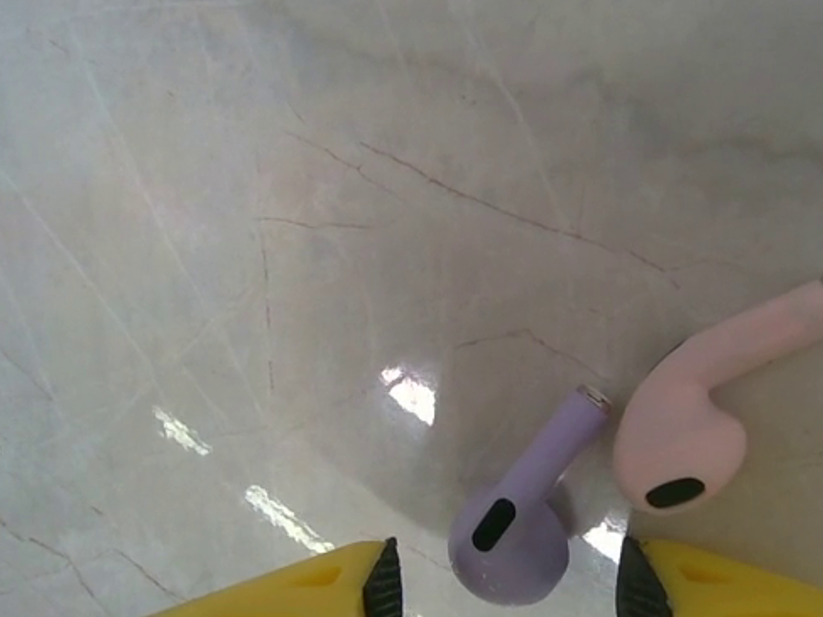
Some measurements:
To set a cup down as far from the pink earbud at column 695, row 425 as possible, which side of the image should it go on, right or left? left
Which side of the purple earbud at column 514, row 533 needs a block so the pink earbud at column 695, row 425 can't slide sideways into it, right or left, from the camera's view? right
